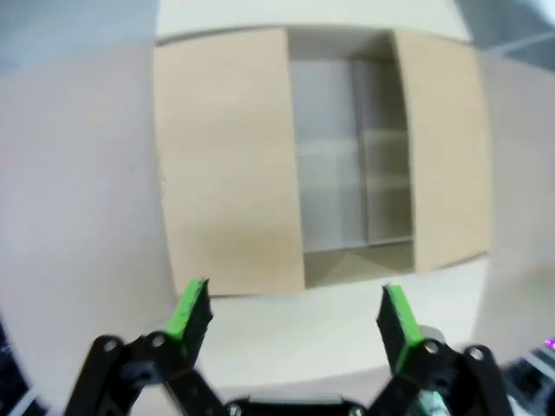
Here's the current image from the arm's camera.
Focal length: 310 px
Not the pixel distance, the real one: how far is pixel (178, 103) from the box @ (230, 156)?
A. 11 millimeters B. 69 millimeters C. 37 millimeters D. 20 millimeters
B
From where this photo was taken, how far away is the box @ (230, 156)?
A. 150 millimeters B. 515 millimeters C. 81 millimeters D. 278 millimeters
D
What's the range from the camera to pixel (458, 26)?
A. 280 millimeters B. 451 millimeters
A
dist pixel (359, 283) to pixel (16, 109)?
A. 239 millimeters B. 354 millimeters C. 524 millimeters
C
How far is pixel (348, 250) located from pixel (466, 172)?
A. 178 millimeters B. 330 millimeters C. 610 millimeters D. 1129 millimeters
A
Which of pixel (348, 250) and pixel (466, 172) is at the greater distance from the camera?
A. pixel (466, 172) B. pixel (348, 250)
B
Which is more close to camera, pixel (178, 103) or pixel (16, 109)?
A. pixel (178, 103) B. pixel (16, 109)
A
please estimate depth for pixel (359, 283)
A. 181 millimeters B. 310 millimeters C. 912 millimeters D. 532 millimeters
B
